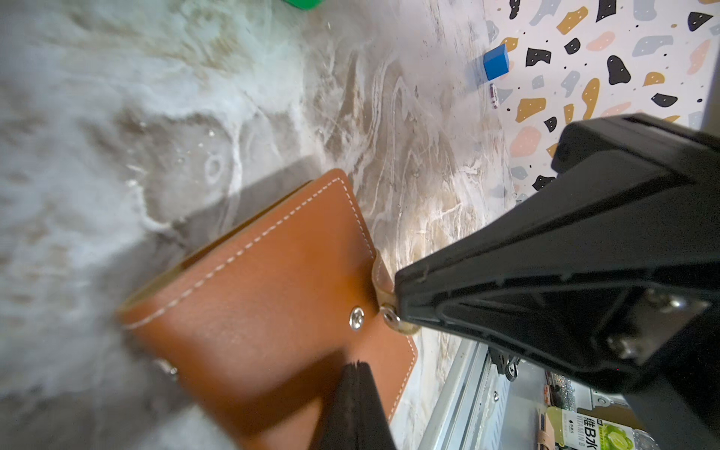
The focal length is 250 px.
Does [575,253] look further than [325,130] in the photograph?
No

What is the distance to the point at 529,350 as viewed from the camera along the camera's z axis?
8.8 cm

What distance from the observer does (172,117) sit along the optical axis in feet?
0.239

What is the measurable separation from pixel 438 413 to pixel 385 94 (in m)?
0.209

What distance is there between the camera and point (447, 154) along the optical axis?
24.0cm

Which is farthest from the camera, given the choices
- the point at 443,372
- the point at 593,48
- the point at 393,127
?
the point at 593,48

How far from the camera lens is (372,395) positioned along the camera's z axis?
76 millimetres

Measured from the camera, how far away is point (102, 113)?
0.062 metres

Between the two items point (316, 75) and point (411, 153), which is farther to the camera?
point (411, 153)

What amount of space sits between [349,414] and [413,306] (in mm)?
36

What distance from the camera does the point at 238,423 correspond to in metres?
0.065

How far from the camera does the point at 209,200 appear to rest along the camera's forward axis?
0.257ft

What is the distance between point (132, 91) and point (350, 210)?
7.2 centimetres

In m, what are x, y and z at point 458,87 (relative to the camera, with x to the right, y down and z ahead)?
(0.117, -0.157, 0.289)

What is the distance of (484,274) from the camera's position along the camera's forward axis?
0.244 feet

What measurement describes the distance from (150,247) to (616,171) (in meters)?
0.134

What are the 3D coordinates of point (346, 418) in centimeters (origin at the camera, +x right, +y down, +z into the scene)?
(-0.2, 4.6, 6.8)

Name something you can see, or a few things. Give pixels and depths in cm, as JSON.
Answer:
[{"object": "leather cover", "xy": [273, 296], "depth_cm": 7.5}, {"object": "metal stud", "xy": [356, 318], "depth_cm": 10.0}]
